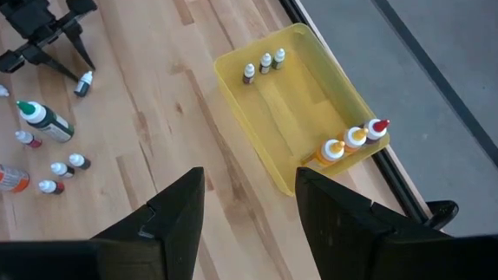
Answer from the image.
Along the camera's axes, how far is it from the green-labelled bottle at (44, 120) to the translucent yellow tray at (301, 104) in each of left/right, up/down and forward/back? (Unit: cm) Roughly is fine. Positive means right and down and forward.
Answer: (39, -3, 12)
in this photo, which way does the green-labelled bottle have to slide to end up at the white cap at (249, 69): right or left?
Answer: right
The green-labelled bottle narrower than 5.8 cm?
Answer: yes
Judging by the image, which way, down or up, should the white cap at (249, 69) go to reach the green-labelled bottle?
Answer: down
